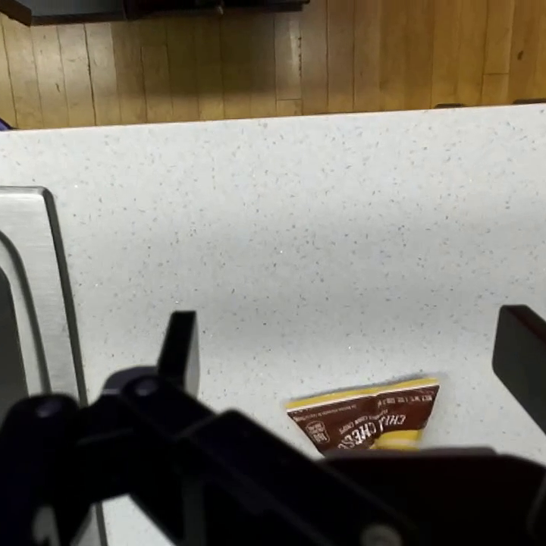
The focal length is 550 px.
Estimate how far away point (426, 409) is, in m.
0.44
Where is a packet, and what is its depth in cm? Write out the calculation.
Position in the image: (370, 418)
Opposite edges: (304, 431), (430, 411)
Apparent span = sqrt((430 - 304)^2 + (431 - 411)^2) = 128 px
Real span ≈ 10.2 cm
Depth = focal length * real span / apparent span = 550 * 10.2 / 128 = 43.8 cm
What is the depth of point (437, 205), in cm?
44.1
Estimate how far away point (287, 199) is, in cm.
43.6
